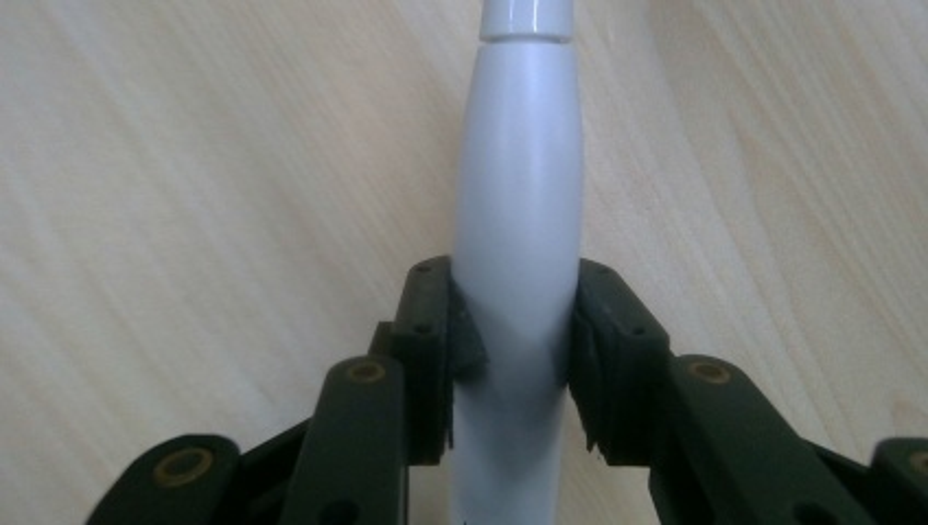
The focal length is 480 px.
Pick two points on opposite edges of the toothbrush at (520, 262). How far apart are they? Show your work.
True size ≈ 2.3 cm
Edge pixels: (451, 258), (576, 266)
Size in pixels = √((576 - 451)² + (266 - 258)²) = 125 px
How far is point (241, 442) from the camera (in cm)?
15.0
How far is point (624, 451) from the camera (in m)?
0.076
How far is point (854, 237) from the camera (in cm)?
14.6
